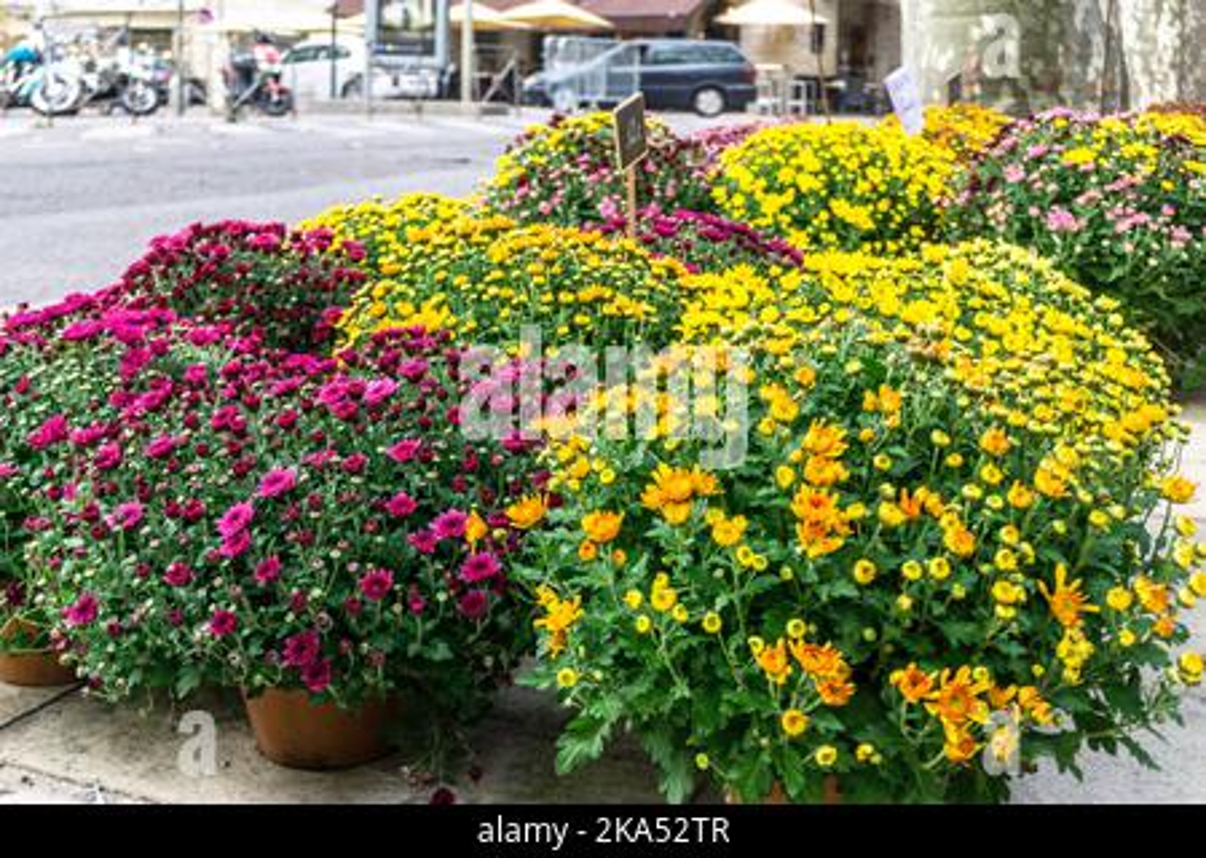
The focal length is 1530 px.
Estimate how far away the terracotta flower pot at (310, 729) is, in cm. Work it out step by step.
Edges: (247, 720), (389, 737)
Actual size ~ 27.4 cm
Size in pixels = sqrt((389 - 247)**2 + (737 - 720)**2) = 143 px
Distance from the camera = focal length * actual size / size in pixels = 1530 * 27.4 / 143 = 293.2 cm
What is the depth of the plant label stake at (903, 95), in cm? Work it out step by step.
Edges: (896, 67), (915, 133)
Actual size ~ 34.0 cm
Size in pixels = sqrt((915 - 896)**2 + (133 - 67)**2) = 69 px
Distance from the camera = focal length * actual size / size in pixels = 1530 * 34.0 / 69 = 753.9 cm
